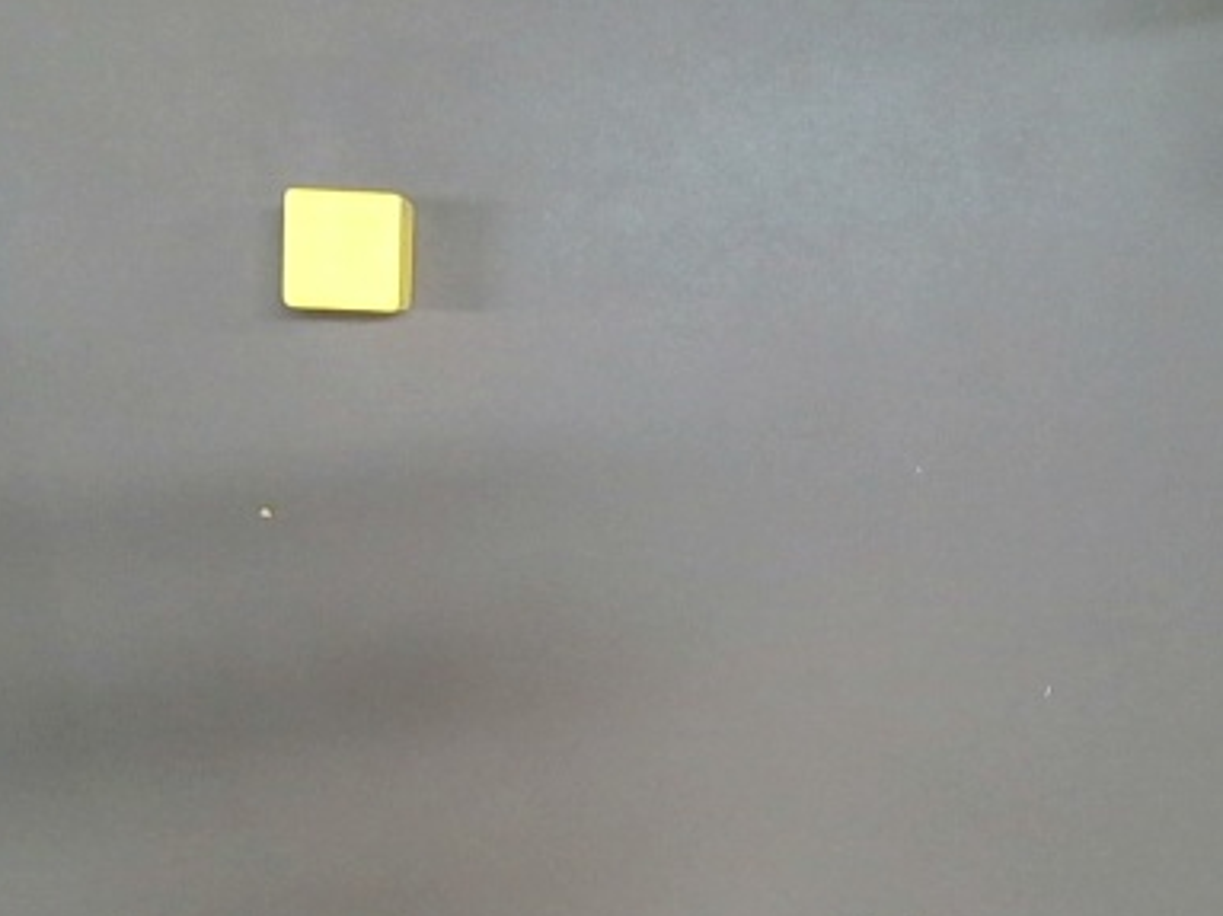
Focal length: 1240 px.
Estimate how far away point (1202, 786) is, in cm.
60.9
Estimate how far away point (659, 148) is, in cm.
56.3
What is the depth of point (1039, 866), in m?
0.616
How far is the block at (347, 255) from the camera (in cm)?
52.0
